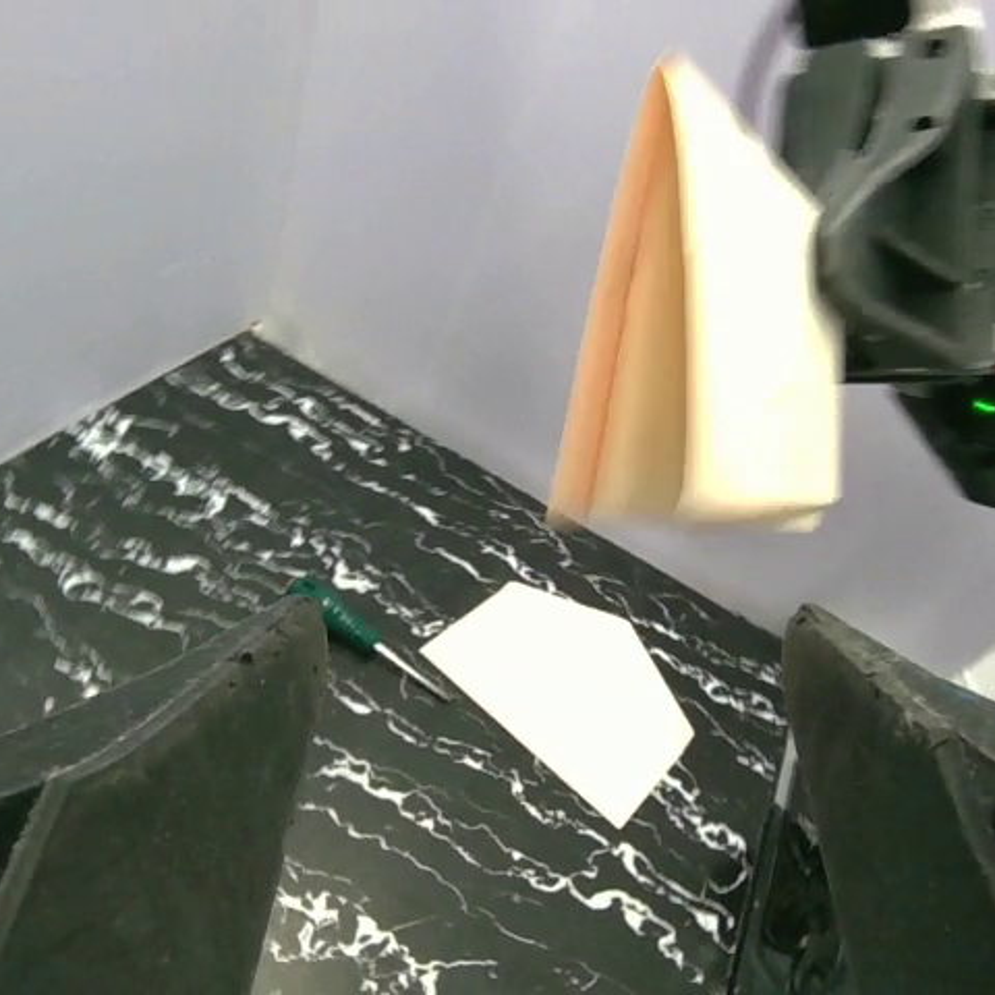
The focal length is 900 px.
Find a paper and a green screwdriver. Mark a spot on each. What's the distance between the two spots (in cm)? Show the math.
Paper: at (539, 658), depth ≈ 80.7 cm
Green screwdriver: at (345, 622), depth ≈ 73.0 cm
Gap in the image plane ≈ 16.2 cm
Depth gap = 80.7 − 73.0 = 7.7 cm
Total distance = √(gap in the image plane² + depth gap²) = √(16.2² + 7.7²) = 17.9 cm
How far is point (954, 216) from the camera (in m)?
0.25
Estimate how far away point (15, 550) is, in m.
0.69
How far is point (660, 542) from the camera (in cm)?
97.2
